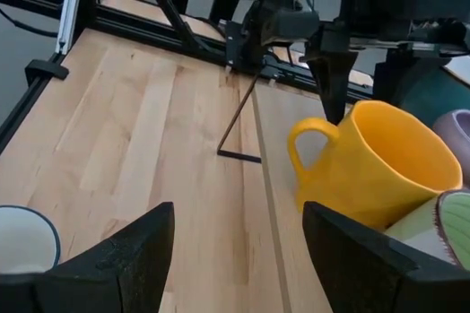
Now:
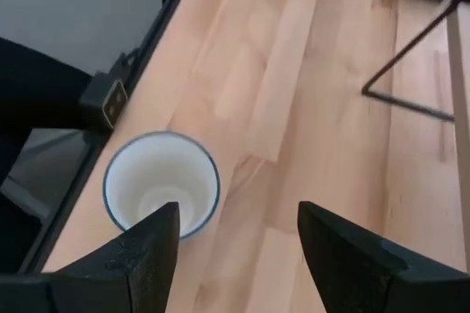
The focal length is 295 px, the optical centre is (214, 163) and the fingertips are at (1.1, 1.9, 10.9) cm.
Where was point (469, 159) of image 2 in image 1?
[271, 190]
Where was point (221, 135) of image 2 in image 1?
[87, 205]
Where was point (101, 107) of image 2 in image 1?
out of view
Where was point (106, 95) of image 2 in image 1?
out of view
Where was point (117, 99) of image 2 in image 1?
out of view
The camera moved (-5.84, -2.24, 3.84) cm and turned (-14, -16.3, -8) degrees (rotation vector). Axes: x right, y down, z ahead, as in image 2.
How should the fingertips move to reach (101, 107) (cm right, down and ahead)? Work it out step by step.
Match in image 1: out of view, so can't triangulate
Depth ≈ 29.3 cm
Right of the camera = (x - centre x) × depth / focal length = (101 - 214) × 29.3 / 295 = -11.2 cm
Down from the camera = (y - centre y) × depth / focal length = (107 - 163) × 29.3 / 295 = -5.6 cm
From the fingertips = (right, down, depth) - fingertips = (-11.2, -5.6, 29.3) - (1.1, 1.9, 10.9) = (-12.3, -7.5, 18.4) cm
Would closing now pinch that exact spot? no
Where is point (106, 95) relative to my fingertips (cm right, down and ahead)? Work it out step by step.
Match in image 1: out of view, so can't triangulate
Depth ≈ 29.8 cm
Right of the camera = (x - centre x) × depth / focal length = (106 - 214) × 29.8 / 295 = -10.9 cm
Down from the camera = (y - centre y) × depth / focal length = (95 - 163) × 29.8 / 295 = -6.9 cm
From the fingertips = (right, down, depth) - fingertips = (-10.9, -6.9, 29.8) - (1.1, 1.9, 10.9) = (-12.0, -8.8, 18.9) cm
Would closing now pinch that exact spot? no
